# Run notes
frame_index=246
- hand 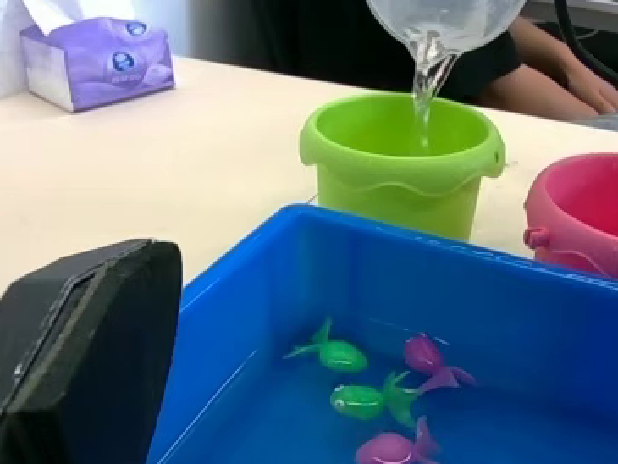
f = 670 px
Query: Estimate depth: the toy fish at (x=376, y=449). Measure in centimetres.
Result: Around 26.1 cm
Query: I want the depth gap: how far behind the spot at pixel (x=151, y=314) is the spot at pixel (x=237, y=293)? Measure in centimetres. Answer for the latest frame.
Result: Around 19.7 cm
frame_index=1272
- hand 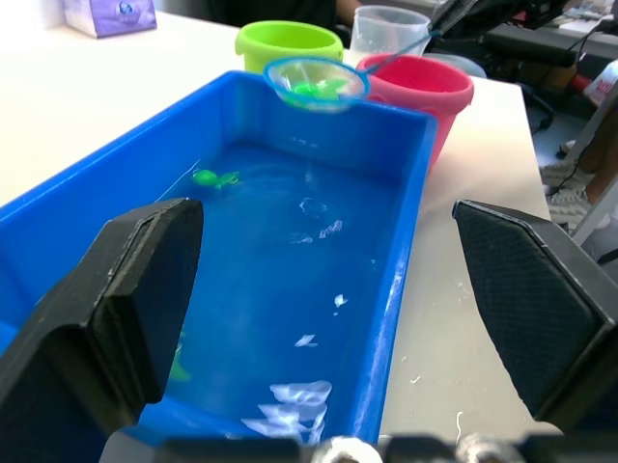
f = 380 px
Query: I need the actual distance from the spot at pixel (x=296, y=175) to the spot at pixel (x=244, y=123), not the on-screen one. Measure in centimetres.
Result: Around 7.1 cm
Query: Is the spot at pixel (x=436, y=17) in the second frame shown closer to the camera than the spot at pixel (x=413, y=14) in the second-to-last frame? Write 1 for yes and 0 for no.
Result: 1
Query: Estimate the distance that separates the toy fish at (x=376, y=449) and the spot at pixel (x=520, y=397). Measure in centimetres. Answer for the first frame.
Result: Around 7.5 cm
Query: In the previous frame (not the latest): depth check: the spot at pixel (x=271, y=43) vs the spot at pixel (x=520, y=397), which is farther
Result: The spot at pixel (x=271, y=43)
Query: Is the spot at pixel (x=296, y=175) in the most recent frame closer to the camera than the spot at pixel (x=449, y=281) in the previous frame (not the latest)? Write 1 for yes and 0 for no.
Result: 0
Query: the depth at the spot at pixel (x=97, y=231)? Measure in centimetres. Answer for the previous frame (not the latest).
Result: Around 47.1 cm
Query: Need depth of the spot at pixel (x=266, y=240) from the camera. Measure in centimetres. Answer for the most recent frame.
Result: Around 27.9 cm
